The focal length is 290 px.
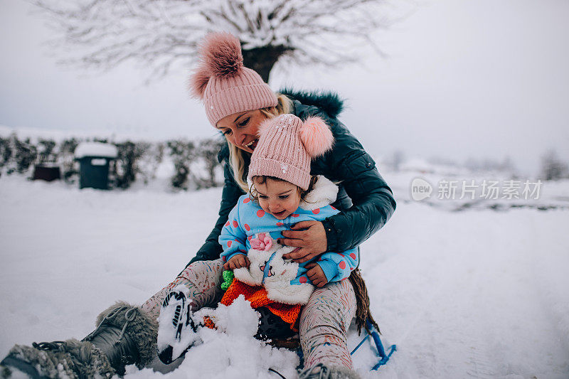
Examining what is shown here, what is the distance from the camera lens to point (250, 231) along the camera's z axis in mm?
1563

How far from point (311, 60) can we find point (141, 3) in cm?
415

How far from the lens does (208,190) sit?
6.46m

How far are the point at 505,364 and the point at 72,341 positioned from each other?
2.04 meters

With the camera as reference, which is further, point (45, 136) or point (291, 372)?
point (45, 136)

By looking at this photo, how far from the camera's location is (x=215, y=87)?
70.5 inches

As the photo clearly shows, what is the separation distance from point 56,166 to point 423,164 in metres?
53.2

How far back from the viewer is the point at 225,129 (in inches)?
72.8

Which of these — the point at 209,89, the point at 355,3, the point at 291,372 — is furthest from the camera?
the point at 355,3

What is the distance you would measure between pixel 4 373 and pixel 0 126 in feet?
26.7

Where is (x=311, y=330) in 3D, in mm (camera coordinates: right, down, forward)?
(112, 593, 1215)

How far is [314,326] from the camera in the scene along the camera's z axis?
1.21 m

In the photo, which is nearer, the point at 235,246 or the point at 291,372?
the point at 291,372

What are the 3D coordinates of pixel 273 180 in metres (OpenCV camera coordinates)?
(-0.05, -0.05, 1.43)

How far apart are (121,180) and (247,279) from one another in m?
6.58

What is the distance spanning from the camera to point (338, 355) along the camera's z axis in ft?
3.57

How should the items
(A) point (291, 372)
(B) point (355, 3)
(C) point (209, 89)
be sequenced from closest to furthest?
(A) point (291, 372), (C) point (209, 89), (B) point (355, 3)

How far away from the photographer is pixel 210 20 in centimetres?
669

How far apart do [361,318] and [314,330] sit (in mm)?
561

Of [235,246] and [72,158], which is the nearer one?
[235,246]

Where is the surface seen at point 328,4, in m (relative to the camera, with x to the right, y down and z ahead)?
(1.00, -4.16, 6.48)

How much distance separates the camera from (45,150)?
672cm

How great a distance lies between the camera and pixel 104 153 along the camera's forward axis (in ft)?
20.8
